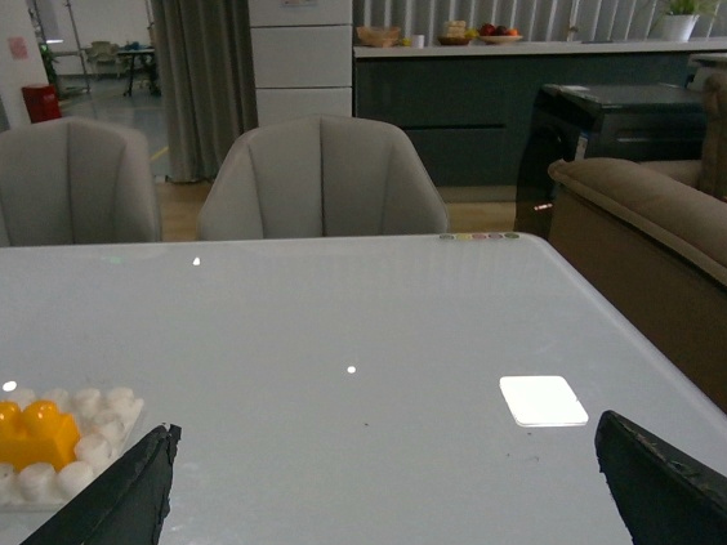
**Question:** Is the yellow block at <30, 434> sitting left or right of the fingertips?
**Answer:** Left!

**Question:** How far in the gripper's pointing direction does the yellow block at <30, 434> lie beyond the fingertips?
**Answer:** 0.216 meters more.

